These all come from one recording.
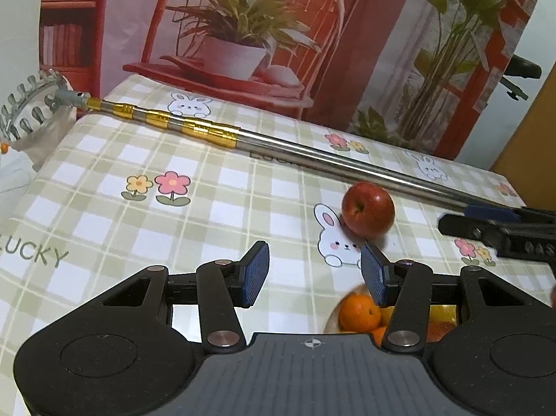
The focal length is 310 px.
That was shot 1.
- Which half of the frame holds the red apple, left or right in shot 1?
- right
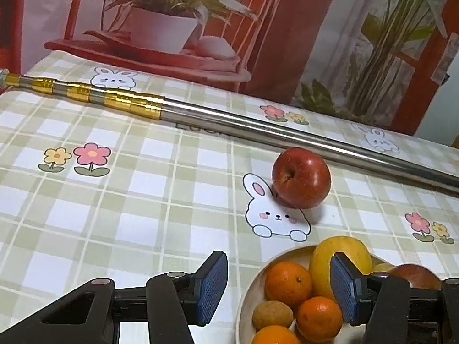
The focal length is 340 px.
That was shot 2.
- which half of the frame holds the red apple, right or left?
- right
